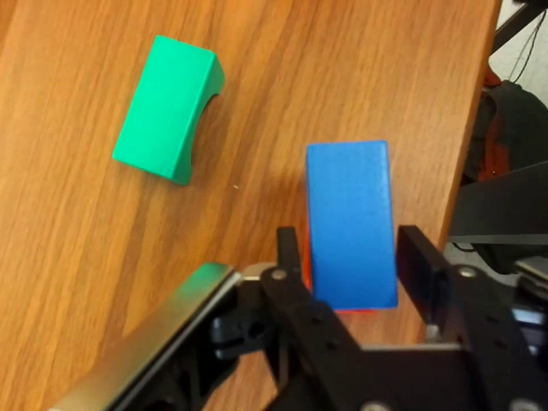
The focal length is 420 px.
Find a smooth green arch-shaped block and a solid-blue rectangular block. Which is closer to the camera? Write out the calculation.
Smooth green arch-shaped block: pixel (168, 108), depth ≈ 18.9 cm
Solid-blue rectangular block: pixel (352, 225), depth ≈ 15.3 cm
Compare the depths: 15.3 < 18.9
Closer to the camera: solid-blue rectangular block
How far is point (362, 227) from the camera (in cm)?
15.3
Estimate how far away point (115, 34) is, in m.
0.223
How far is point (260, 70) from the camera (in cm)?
21.9
